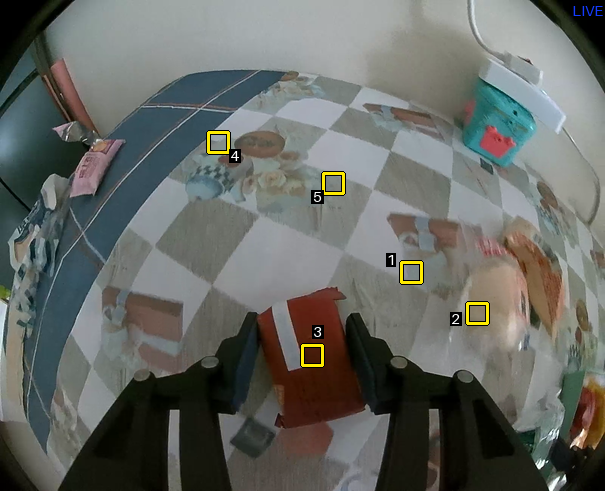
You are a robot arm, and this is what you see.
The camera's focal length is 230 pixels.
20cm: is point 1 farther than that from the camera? no
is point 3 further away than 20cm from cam no
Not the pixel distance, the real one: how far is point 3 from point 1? 9.0cm
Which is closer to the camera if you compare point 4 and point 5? point 5
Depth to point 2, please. 8.6cm
